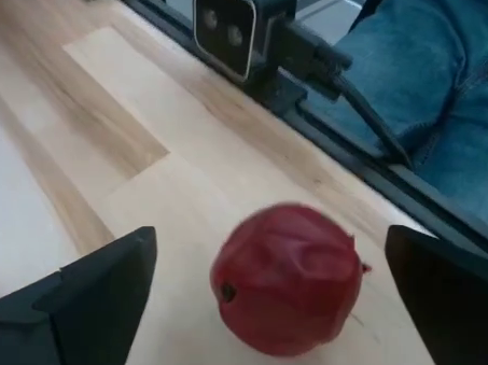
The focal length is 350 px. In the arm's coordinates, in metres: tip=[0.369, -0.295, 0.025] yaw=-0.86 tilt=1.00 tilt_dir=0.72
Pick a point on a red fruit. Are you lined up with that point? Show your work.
Red fruit: pixel (288, 279)
Going straight down, the gripper lands at: (278, 241)
Error right in the picture ≈ 0.001 m
Error up in the picture ≈ -0.016 m
Picture right, in the arm's axes = (cos(yaw), sin(yaw)) = (cos(-0.86), sin(-0.86)) = (0.652, -0.758)
Picture up, in the arm's axes = (-sin(yaw), cos(yaw)) = (0.758, 0.652)
Move = error right × picture right + error up × picture up = 0.001 × (0.652, -0.758) + (-0.016) × (0.758, 0.652) = (-0.011, -0.011) m
Target = tip + move = (0.369, -0.295) + (-0.011, -0.011) = (0.358, -0.306) m
Distance to move = √((-0.011)² + (-0.011)²) = 0.016 m
Lined up (within 0.02 m)? 0.016 < 0.02, so yes
